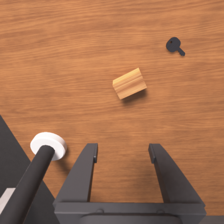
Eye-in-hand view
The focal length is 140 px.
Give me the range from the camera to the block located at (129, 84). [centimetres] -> 25.5 cm
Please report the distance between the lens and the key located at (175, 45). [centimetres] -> 24.0 cm
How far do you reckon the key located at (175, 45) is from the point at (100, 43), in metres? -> 0.128 m
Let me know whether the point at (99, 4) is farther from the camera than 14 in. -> no
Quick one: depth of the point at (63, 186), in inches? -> 3.7 in
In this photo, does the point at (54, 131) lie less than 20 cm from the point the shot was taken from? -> no
